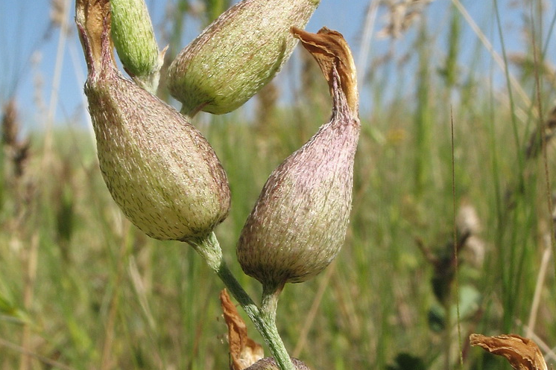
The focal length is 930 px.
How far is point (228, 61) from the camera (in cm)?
8.4
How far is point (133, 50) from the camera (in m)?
0.08
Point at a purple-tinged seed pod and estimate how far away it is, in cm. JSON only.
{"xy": [308, 184], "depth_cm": 7.6}
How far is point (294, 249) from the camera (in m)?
0.08
